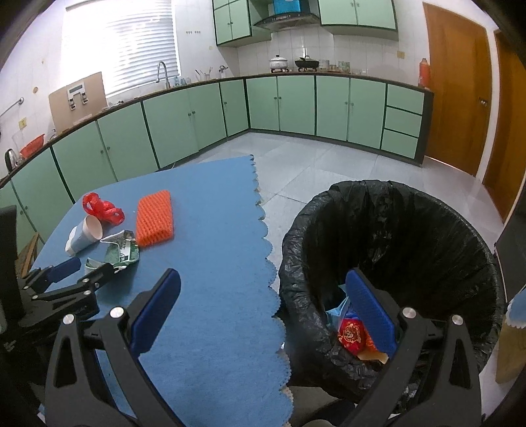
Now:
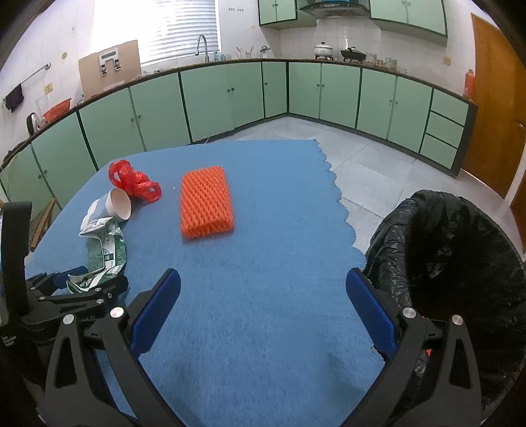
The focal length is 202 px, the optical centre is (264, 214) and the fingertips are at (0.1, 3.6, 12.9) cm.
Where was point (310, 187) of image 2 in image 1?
[236, 196]
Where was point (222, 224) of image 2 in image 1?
[165, 234]
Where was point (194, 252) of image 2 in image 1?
[146, 256]
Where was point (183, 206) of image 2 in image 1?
[137, 223]
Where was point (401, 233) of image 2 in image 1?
[305, 222]
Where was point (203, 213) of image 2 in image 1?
[150, 227]
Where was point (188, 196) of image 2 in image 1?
[142, 216]
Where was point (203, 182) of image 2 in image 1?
[153, 204]
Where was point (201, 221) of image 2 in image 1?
[149, 233]
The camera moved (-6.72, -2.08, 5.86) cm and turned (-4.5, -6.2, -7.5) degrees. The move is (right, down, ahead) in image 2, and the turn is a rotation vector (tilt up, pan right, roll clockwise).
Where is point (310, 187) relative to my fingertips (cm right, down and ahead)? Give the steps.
Match in image 1: (236, 196)
Lens distortion: small
Corrected for the turn = (236, 196) rotated by (4.5, 6.2, 7.5) degrees = (261, 178)
Shift in x = 261 - 310 = -49 px
Pixels from centre = 261 - 264 = -3 px
Depth = (focal length × move right - pixels from centre × move ahead) / shift = (202 × (-6.72) - (-3) × 5.86) / (-49) = (-1357.44 - (-17.58)) / (-49) = -1339.86 / (-49) = 27.3 cm
Right of the camera ≈ 6.4 cm
Down from the camera ≈ -3.8 cm
From the fingertips = (right, down, depth) - fingertips = (6.4, -3.8, 27.3) - (0.1, 3.6, 12.9) = (6.3, -7.4, 14.4) cm
If I closed now, would that point be between the fingertips? no
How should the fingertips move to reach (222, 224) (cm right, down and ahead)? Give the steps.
Match in image 1: (165, 234)
Lens distortion: too large to triangulate
Depth ≈ 20.9 cm
Right of the camera = (x - centre x) × depth / focal length = (222 - 264) × 20.9 / 202 = -4.3 cm
Down from the camera = (y - centre y) × depth / focal length = (224 - 214) × 20.9 / 202 = 1.0 cm
From the fingertips = (right, down, depth) - fingertips = (-4.3, 1.0, 20.9) - (0.1, 3.6, 12.9) = (-4.4, -2.6, 8.0) cm
If I closed now, would that point be between the fingertips? no
